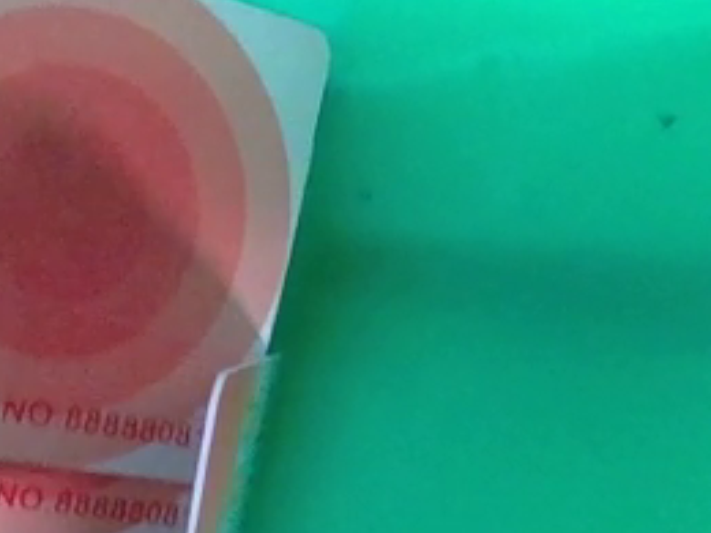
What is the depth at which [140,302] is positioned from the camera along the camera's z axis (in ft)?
0.375

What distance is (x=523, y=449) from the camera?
4.26 inches

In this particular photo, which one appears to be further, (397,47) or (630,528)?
(397,47)

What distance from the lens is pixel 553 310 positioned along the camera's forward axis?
4.30 inches

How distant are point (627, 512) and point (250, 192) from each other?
0.052 m

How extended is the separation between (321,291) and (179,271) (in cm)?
2.4

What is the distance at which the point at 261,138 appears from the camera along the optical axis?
0.120 m

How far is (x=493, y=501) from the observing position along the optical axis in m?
0.110

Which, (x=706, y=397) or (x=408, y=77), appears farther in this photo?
(x=408, y=77)

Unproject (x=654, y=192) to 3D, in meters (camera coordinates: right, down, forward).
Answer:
(0.026, -0.006, 0.101)

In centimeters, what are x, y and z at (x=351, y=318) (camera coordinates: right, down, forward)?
(-0.1, 0.6, 13.3)

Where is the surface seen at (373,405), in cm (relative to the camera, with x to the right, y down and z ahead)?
(0.2, 1.6, 12.7)

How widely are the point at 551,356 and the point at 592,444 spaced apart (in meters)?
0.010

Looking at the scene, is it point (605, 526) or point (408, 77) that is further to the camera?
point (408, 77)

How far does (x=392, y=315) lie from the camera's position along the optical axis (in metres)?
0.128

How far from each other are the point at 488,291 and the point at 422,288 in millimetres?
10

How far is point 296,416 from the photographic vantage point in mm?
135

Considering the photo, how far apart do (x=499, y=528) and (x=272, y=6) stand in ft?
0.194

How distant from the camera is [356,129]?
0.435 ft

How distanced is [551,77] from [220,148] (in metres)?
0.035

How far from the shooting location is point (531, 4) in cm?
10.1
